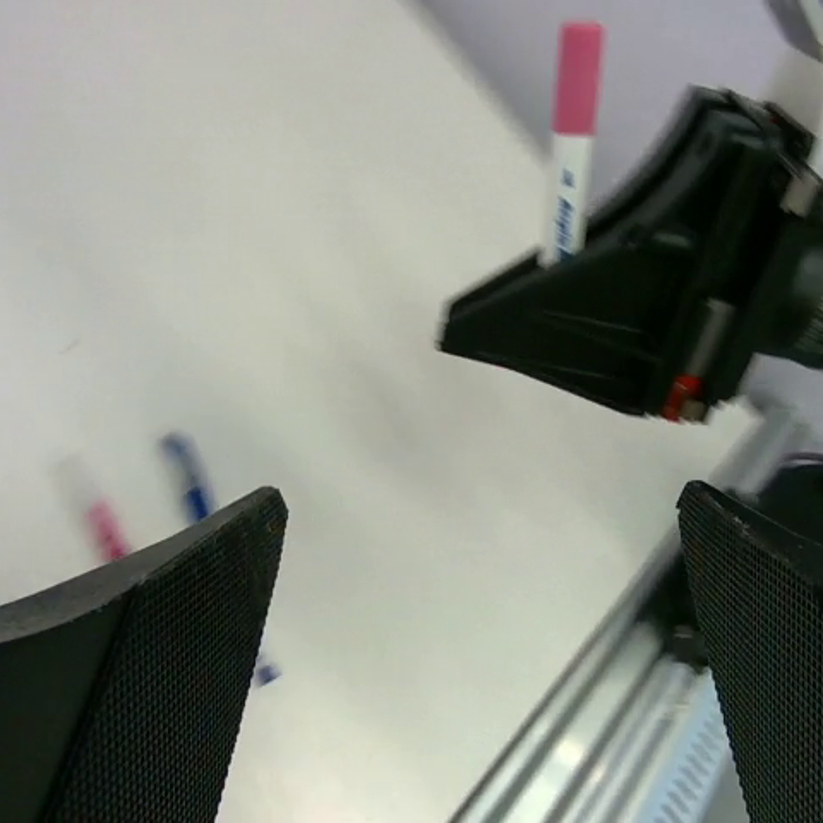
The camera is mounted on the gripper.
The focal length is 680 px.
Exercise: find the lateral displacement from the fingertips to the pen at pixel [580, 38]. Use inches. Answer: It comes to 1.2 in to the right.
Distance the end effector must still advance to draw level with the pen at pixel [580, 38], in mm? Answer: About 126 mm, forward only.
